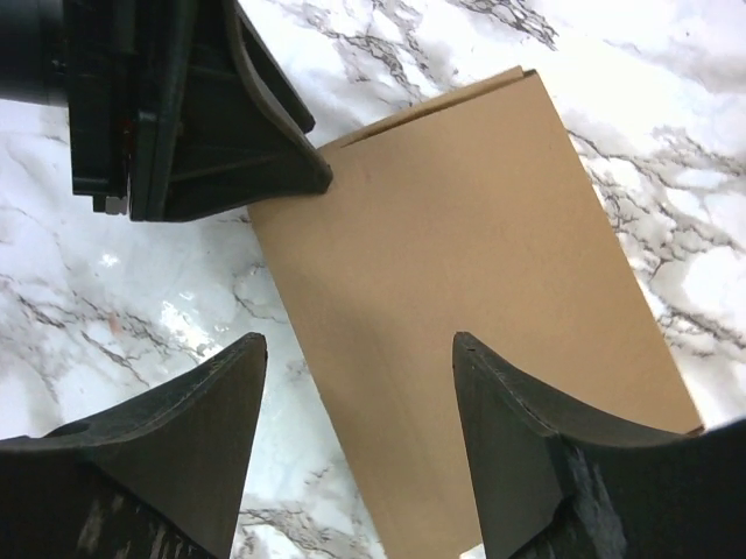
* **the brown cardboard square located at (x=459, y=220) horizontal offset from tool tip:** right by 4.7 cm
